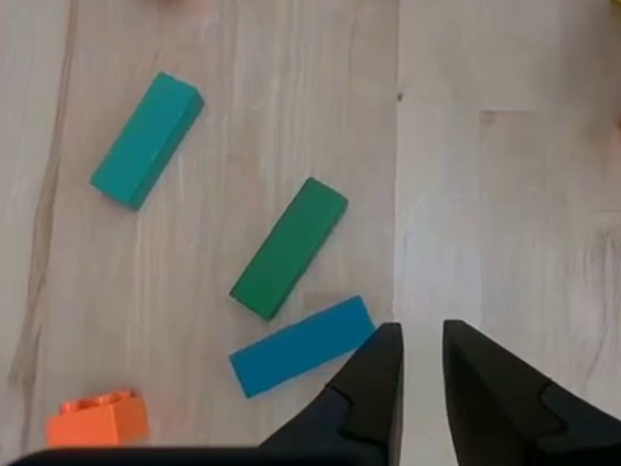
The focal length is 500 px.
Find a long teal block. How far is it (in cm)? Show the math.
Pixel: (170, 107)
Endpoints: (111, 198), (185, 83)
Span in the image = √((185 − 111)² + (198 − 83)²) = 137 px
Actual span ≈ 7.2 cm
Depth = focal length × actual span ÷ span in the image = 500 × 7.2 ÷ 137 = 26.3 cm
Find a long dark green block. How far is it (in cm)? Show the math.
Pixel: (281, 260)
Endpoints: (249, 309), (329, 189)
Span in the image = √((329 − 249)² + (309 − 189)²) = 144 px
Actual span ≈ 7.3 cm
Depth = focal length × actual span ÷ span in the image = 500 × 7.3 ÷ 144 = 25.3 cm
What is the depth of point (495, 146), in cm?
27.4
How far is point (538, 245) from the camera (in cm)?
26.7
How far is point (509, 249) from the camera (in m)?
0.27
